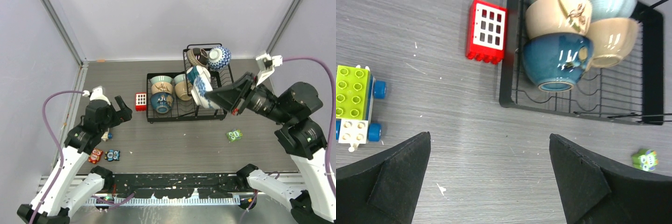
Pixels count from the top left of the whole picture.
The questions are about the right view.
Input: In the approach direction, what's the distance between the fingertips and the lime brick car located at (352, 103), in inches? Format: JSON
Output: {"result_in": 3.2}
Input: what sideways move puts the gripper in line with the lime brick car located at (352, 103), in inches? Format: JSON Positive means left.
Output: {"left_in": 6.5}
